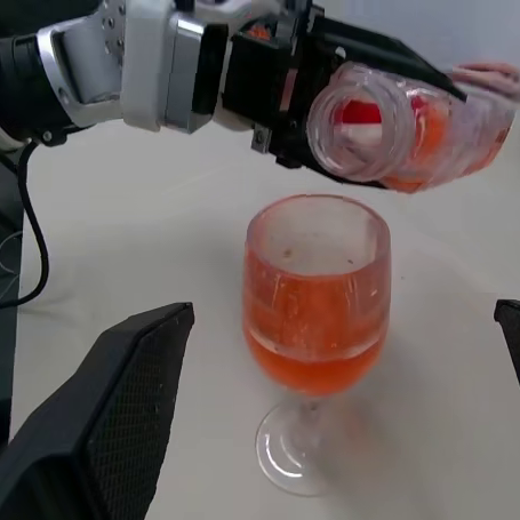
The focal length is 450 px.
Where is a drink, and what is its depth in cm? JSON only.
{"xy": [313, 333], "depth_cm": 18.2}
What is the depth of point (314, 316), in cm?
17.9
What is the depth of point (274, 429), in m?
0.292
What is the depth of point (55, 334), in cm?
34.3
